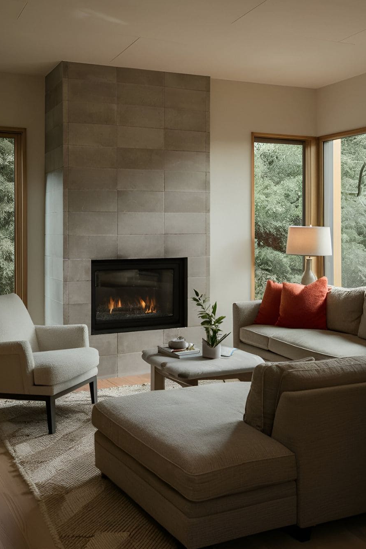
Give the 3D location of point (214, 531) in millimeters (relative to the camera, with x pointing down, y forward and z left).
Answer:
(1011, 2418, -126)

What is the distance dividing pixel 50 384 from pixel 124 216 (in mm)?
2017

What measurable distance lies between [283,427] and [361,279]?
3.82 m

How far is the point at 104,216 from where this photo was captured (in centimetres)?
547

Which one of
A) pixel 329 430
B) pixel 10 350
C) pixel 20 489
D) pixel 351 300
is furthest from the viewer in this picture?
pixel 351 300

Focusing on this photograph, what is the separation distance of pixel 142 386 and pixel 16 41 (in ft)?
9.59

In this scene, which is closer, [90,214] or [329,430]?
[329,430]

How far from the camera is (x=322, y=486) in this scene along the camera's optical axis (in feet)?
8.50

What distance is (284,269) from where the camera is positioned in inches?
259

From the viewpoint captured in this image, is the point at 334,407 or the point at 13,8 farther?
the point at 13,8

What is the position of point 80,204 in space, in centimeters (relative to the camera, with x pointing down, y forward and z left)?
(-61, 536, 89)

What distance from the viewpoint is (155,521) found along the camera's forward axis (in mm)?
2784

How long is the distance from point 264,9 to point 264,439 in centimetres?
291

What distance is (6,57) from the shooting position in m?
5.13

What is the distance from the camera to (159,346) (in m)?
4.70

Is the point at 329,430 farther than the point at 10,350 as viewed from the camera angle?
No

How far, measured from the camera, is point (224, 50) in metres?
5.06

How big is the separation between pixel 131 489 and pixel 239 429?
61 cm

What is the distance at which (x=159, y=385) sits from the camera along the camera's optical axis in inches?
175

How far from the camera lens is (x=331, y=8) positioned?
4108 mm

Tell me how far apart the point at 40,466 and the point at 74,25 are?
9.86ft

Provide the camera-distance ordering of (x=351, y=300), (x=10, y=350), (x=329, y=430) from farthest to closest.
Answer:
(x=351, y=300)
(x=10, y=350)
(x=329, y=430)

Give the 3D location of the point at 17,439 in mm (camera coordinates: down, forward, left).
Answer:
(1047, 3901, 1050)
